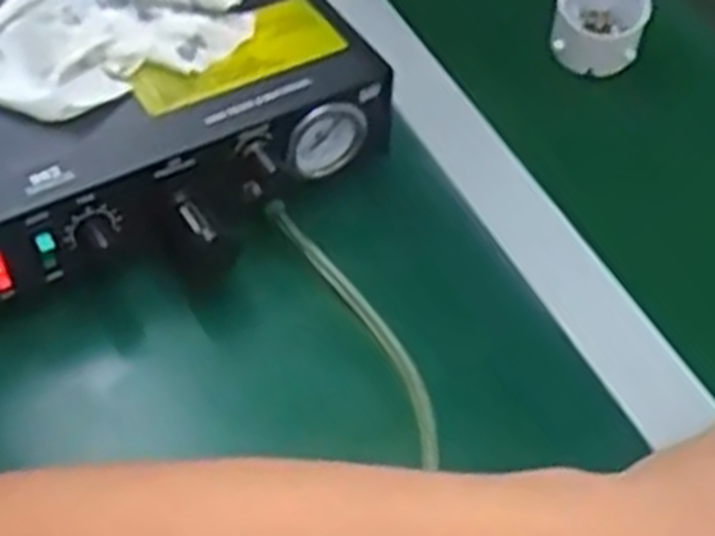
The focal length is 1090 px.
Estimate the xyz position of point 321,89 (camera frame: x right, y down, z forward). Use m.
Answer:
(-0.018, -0.087, 0.534)

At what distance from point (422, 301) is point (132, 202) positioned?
7.27 inches

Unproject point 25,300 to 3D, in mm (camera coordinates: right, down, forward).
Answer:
(-157, 15, 510)

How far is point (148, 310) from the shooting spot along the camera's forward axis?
1.716 ft

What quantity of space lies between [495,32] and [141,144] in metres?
0.569

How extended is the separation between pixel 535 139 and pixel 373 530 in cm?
75.5

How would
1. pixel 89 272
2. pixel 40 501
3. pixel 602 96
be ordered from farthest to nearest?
1. pixel 602 96
2. pixel 89 272
3. pixel 40 501

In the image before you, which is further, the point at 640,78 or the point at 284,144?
the point at 640,78

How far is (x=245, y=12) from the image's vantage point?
0.580 meters

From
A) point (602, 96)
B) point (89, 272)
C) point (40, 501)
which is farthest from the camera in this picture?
point (602, 96)

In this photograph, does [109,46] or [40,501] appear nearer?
[40,501]

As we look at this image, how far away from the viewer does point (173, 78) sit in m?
0.545

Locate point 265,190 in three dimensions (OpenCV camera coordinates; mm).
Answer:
(-46, -38, 539)

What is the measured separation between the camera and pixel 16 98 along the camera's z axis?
534mm

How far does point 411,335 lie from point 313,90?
162mm

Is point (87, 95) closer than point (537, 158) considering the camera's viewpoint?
Yes

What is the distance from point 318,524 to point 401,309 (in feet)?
0.804

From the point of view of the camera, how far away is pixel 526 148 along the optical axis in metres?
1.092

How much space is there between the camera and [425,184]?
1.911 ft

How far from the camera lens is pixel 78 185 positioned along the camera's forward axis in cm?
49.7

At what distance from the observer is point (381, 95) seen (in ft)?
1.809

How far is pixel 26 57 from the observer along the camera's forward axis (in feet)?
1.786

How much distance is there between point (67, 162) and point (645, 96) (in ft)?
2.452
